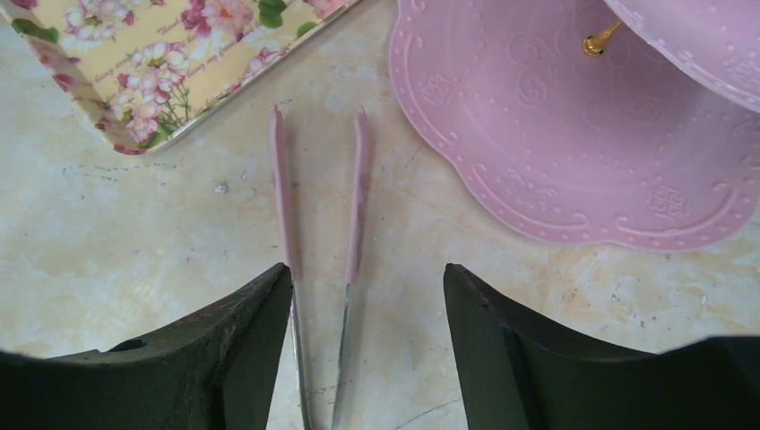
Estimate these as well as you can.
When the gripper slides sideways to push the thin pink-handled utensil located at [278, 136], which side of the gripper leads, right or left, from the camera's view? left
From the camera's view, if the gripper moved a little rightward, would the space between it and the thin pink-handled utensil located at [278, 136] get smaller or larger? larger
